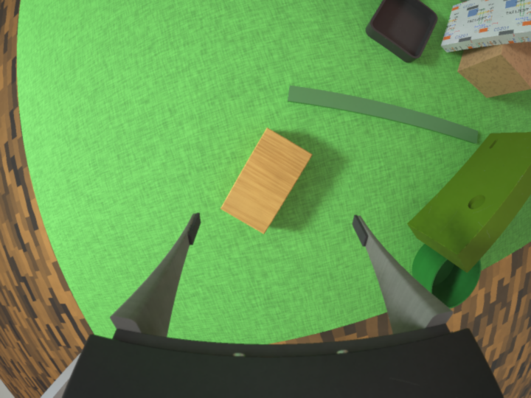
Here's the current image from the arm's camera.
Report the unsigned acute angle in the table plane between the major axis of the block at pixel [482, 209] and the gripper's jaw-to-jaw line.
43 deg
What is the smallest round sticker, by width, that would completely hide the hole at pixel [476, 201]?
2.0 cm
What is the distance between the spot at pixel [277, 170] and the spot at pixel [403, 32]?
22.8 cm
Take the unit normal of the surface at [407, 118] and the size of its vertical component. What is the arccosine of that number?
1 deg
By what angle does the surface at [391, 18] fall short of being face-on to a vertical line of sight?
0 deg
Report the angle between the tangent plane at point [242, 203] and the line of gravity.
90 deg
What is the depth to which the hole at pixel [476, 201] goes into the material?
0.5 cm
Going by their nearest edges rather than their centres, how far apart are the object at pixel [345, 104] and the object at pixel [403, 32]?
5.8 cm
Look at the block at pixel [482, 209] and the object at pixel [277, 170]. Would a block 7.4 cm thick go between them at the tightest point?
yes
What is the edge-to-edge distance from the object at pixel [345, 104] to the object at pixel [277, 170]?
3.7 cm
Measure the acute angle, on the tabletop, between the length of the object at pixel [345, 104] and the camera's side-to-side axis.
7 deg
